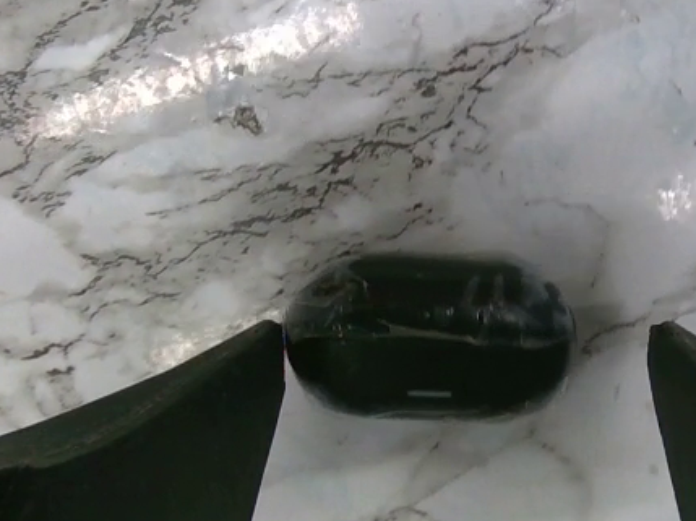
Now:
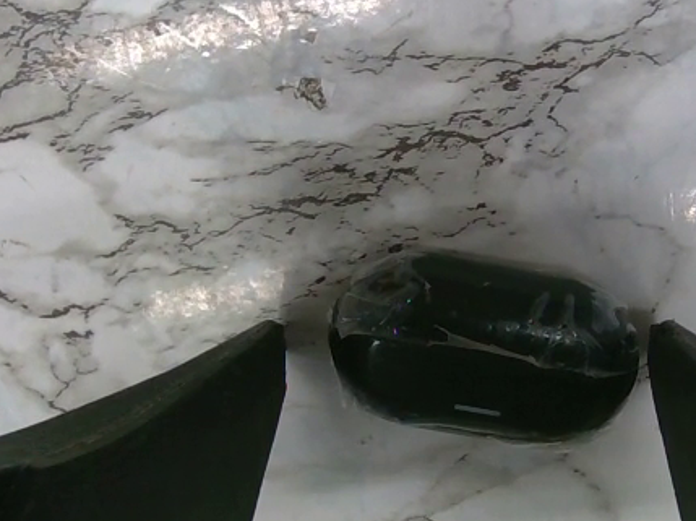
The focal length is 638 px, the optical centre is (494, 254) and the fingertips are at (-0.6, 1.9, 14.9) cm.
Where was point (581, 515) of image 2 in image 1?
[556, 488]
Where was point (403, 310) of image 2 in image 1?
[345, 310]
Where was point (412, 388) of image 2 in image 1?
[371, 380]
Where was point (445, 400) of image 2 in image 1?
[398, 388]
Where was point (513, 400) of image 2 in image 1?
[460, 379]
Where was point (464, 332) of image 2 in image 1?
[404, 322]
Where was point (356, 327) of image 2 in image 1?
[304, 330]
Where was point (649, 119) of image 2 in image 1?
[561, 107]
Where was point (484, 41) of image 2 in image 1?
[398, 54]
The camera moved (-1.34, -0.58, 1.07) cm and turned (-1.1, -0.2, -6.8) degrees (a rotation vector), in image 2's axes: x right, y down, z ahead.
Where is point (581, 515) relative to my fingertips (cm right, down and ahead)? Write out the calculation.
Same point in image 1: (556, 488)
Lens distortion: small
Without the rotation = (556, 488) rotated by (1.1, 0.2, 6.8) degrees = (531, 480)
Parallax in x = 531 - 581 = -50 px
Pixels from centre = 531 - 494 = 37 px
Depth = (focal length * move right - pixels from centre * move ahead) / parallax = (638 * (-1.34) - 37 * 1.07) / (-50) = (-854.92 - 39.59) / (-50) = -894.51 / (-50) = 17.9 cm
Right of the camera = (x - centre x) * depth / focal length = (581 - 494) * 17.9 / 638 = 2.4 cm
Down from the camera = (y - centre y) * depth / focal length = (515 - 254) * 17.9 / 638 = 7.3 cm
From the fingertips = (right, down, depth) - fingertips = (2.4, 7.3, 17.9) - (-0.6, 1.9, 14.9) = (3.0, 5.4, 3.0) cm
Between the fingers? no
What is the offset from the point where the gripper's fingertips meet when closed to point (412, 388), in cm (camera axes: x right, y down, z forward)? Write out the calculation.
Same point in image 1: (371, 380)
Lens distortion: small
Without the rotation = (371, 380) rotated by (1.1, 0.2, 6.8) degrees = (360, 352)
Parallax in x = 360 - 412 = -52 px
Pixels from centre = 360 - 494 = -134 px
Depth = (focal length * move right - pixels from centre * move ahead) / parallax = (638 * (-1.34) - (-134) * 1.07) / (-52) = (-854.92 - (-143.38)) / (-52) = -711.54 / (-52) = 13.7 cm
Right of the camera = (x - centre x) * depth / focal length = (412 - 494) * 13.7 / 638 = -1.8 cm
Down from the camera = (y - centre y) * depth / focal length = (388 - 254) * 13.7 / 638 = 2.9 cm
From the fingertips = (right, down, depth) - fingertips = (-1.8, 2.9, 13.7) - (-0.6, 1.9, 14.9) = (-1.2, 1.0, -1.2) cm
Between the fingers? yes
